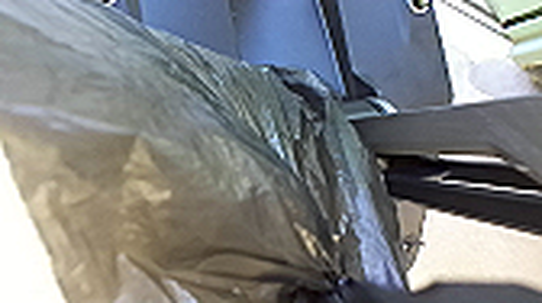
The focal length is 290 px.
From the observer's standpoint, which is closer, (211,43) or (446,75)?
(211,43)

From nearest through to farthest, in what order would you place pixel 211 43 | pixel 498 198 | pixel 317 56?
pixel 498 198
pixel 211 43
pixel 317 56

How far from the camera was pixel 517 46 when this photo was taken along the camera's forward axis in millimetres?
1058

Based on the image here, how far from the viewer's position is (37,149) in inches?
4.16

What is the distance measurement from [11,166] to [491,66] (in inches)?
53.13

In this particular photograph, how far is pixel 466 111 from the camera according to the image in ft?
0.548

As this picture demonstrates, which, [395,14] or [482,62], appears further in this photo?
[482,62]

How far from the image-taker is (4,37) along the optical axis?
105 mm

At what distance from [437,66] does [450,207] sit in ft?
1.599

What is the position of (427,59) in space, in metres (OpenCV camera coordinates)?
(0.306, -0.180, 0.571)

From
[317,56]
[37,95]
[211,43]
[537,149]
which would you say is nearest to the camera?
[37,95]

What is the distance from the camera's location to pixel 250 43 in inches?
18.95

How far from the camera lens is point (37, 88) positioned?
10.7 cm

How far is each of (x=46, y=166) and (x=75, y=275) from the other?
0.045 meters

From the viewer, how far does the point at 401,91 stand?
1.789ft

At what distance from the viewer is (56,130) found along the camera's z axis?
107 millimetres

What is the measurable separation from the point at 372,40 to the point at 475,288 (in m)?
0.515

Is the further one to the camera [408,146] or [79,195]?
[408,146]

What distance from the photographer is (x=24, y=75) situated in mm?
106

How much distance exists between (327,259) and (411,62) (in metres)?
0.546

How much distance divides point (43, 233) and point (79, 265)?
0.060 feet

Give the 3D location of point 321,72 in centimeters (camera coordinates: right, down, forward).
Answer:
(8.9, -14.1, 52.1)

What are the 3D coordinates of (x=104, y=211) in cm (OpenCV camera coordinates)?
(-6.5, 2.3, 11.4)
